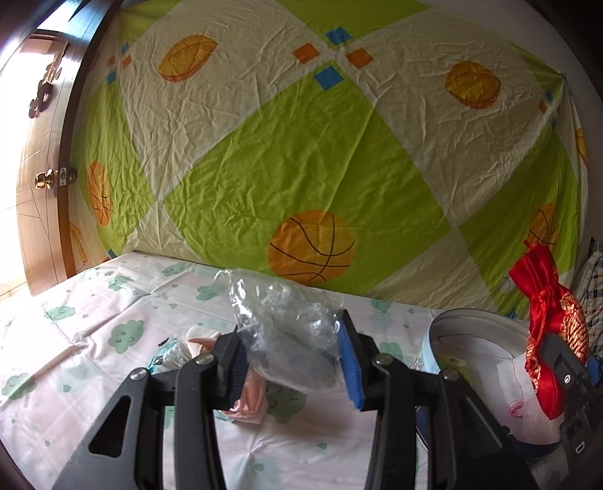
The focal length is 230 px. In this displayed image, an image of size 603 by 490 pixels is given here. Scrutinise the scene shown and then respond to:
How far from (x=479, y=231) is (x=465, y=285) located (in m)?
0.115

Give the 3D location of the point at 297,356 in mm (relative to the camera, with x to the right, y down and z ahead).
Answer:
(1, 44, 96)

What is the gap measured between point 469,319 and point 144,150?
670 millimetres

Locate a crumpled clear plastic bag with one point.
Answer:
(290, 335)

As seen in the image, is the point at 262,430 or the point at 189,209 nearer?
the point at 262,430

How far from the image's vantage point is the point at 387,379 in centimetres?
6.3

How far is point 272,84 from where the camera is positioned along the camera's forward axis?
29.8 centimetres

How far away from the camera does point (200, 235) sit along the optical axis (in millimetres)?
410

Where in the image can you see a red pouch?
(547, 320)

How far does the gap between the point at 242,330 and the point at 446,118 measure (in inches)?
16.44

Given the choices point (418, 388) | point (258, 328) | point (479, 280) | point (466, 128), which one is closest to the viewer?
point (418, 388)

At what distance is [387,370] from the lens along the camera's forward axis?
67mm

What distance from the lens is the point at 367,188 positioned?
0.332 meters

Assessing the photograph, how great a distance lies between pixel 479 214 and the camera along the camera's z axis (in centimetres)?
31.5

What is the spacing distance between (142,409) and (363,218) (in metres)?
0.357

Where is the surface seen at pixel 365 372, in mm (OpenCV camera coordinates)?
(24, 38, 68)

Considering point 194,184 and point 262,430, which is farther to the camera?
point 194,184

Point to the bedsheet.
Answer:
[94,339]

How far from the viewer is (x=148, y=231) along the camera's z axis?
42.9cm

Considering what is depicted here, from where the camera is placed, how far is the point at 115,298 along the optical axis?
0.289 m

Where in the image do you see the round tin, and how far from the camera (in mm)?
(444, 331), 279 mm
